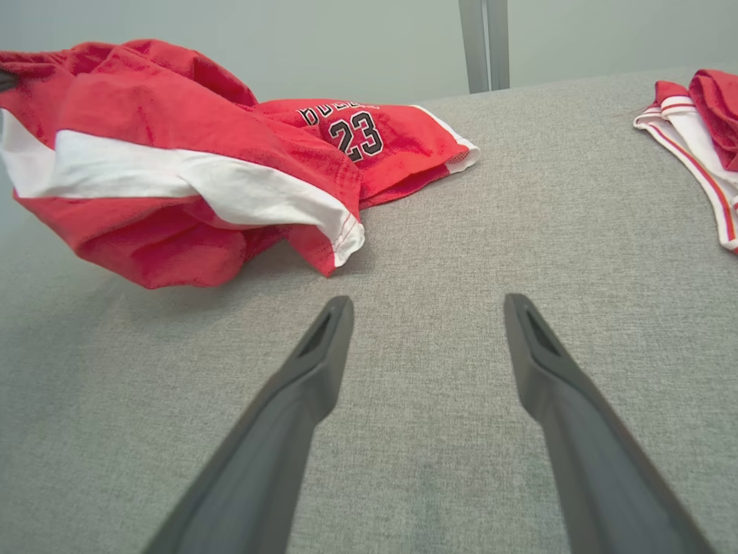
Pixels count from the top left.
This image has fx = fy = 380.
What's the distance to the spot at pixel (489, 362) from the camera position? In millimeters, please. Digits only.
183
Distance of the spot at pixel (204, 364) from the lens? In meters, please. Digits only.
0.242
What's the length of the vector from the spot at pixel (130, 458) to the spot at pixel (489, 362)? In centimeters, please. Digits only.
20.4
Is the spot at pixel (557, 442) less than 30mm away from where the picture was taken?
No
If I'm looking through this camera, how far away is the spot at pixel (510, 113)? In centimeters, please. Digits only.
34.0
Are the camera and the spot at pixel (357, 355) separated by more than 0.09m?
Yes
